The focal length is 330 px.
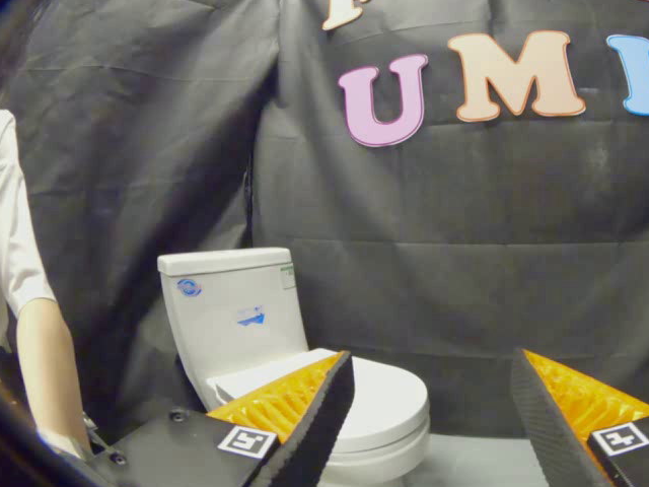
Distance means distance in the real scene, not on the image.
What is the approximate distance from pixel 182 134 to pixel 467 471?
1.334 metres

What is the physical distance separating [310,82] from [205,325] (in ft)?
2.901

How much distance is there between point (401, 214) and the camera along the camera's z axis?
88.6 centimetres

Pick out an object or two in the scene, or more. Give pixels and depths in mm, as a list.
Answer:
- pale floor (483, 470): 598 mm

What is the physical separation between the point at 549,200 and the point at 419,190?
1.125 ft

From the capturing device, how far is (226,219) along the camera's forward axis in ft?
3.432

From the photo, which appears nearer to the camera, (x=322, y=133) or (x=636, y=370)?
(x=636, y=370)

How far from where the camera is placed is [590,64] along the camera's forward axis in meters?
0.513

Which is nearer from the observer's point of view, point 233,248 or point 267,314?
point 267,314

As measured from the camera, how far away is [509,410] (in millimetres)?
738

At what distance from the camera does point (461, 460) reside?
2.216 feet

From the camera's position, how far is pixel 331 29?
3.188 feet

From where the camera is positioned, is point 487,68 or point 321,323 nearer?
point 487,68

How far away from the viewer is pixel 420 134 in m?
0.818

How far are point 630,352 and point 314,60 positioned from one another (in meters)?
1.424

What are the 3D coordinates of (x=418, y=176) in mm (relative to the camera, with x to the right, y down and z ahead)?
(244, -207, 843)

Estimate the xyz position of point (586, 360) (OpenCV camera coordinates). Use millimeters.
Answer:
(642, 376, 614)

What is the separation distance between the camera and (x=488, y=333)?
2.520 ft
